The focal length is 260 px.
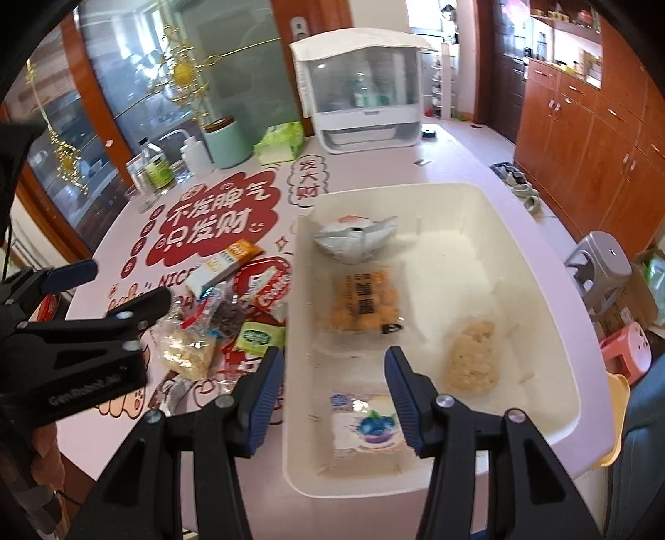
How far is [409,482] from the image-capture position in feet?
0.462

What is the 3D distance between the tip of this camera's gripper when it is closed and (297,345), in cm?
9.3

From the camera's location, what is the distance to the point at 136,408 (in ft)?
0.856

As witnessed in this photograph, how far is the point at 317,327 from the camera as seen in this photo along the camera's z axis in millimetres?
263

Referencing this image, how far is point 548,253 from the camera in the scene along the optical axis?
0.300 meters

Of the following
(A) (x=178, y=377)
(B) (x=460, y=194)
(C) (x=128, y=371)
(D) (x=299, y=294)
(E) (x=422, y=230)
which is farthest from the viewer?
(E) (x=422, y=230)

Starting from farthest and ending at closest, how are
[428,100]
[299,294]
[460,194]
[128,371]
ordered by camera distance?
[428,100], [460,194], [299,294], [128,371]

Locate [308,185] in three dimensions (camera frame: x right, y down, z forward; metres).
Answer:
(-0.050, -0.201, 0.481)

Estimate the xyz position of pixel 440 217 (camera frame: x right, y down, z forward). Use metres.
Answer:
(0.151, -0.097, 0.328)

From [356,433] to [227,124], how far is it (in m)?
0.709

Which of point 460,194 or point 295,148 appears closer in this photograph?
point 460,194

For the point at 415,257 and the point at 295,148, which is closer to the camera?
the point at 415,257

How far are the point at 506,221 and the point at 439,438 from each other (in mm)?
422

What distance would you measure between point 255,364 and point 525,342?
12.07 inches

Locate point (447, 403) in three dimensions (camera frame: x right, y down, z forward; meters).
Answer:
(0.038, 0.039, 0.072)

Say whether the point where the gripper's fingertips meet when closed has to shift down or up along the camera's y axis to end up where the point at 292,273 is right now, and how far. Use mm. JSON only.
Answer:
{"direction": "up", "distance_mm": 49}

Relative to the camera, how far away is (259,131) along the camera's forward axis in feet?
2.150

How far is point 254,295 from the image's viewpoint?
1.042 feet

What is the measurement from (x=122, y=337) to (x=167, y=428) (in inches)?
2.26

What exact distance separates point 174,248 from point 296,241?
342 millimetres

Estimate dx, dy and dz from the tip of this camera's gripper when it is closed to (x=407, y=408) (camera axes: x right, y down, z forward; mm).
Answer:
(26, 7, -48)

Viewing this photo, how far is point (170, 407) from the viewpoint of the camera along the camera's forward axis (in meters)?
0.240

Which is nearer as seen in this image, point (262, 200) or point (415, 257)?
point (415, 257)

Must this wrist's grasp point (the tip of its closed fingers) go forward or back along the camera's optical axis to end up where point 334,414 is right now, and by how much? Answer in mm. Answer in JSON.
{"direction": "forward", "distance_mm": 75}

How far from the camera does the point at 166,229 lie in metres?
0.500

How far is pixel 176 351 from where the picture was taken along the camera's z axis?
0.270 meters

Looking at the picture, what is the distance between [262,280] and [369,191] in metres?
0.181
